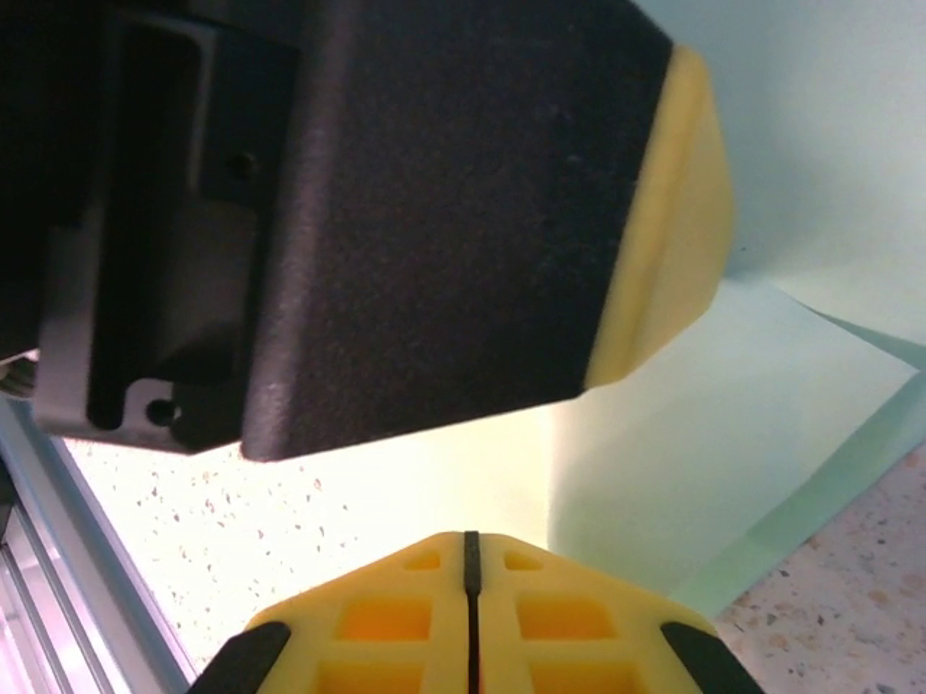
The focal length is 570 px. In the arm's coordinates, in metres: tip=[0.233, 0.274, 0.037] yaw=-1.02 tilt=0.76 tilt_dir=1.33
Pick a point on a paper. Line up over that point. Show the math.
Paper: at (818, 80)
Spot straight below the gripper: (552, 524)
Gap right in the image ≈ 0.051 m
Gap up in the image ≈ 0.079 m
Image right, in the arm's axes = (cos(yaw), sin(yaw)) = (cos(-1.02), sin(-1.02)) = (0.523, -0.852)
Image up, in the arm's axes = (-sin(yaw), cos(yaw)) = (0.852, 0.523)
Move = gap right × image right + gap up × image up = 0.051 × (0.523, -0.852) + 0.079 × (0.852, 0.523) = (0.094, -0.002) m
New position = tip + move = (0.233, 0.274) + (0.094, -0.002) = (0.327, 0.272) m
Distance to move = √(0.094² + (-0.002)²) = 0.094 m
Lined up before the move (within 0.02 m)? 0.094 ≥ 0.02, so no
